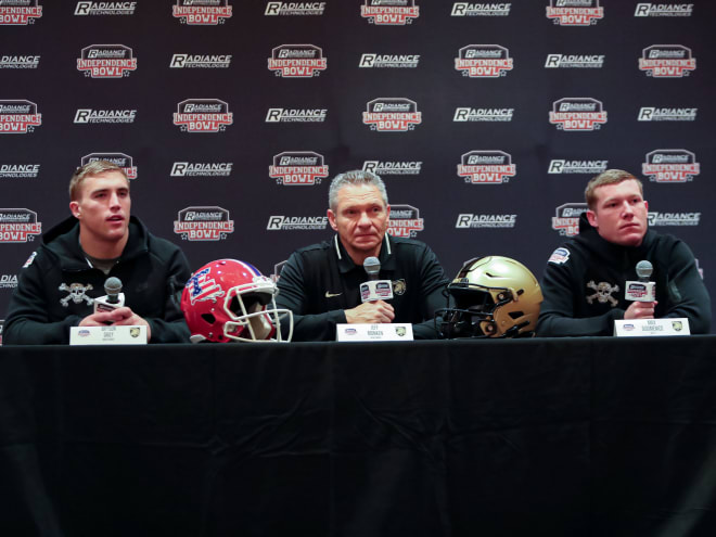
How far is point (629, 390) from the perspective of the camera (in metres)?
1.92

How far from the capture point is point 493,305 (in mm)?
2693

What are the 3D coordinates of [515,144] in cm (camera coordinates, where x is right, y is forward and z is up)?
(119, 513, 93)

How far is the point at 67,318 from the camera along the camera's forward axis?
2678 millimetres

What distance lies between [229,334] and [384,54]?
3.43 metres

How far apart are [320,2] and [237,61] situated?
78 centimetres

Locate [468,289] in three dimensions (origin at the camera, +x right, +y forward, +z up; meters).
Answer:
(0.44, 2.69, -0.08)

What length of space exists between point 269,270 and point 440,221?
134 centimetres

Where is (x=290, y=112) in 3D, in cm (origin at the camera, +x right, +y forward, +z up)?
(-51, 510, 117)

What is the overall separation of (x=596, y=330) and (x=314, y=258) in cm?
133

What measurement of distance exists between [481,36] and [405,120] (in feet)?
2.86

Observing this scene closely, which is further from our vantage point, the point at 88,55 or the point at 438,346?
the point at 88,55

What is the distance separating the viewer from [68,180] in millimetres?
4977

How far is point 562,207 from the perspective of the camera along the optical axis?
16.8 ft

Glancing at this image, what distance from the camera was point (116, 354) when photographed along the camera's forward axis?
1.88m

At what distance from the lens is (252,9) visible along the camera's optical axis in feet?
16.8

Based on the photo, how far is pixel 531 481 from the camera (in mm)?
1862

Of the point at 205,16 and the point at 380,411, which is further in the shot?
the point at 205,16

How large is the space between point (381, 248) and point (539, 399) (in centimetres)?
152

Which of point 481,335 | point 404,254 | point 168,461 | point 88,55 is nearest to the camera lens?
point 168,461

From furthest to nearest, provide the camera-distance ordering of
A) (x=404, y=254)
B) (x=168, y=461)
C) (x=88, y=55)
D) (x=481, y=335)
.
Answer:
(x=88, y=55) → (x=404, y=254) → (x=481, y=335) → (x=168, y=461)

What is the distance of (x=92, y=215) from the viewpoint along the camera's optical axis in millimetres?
2914
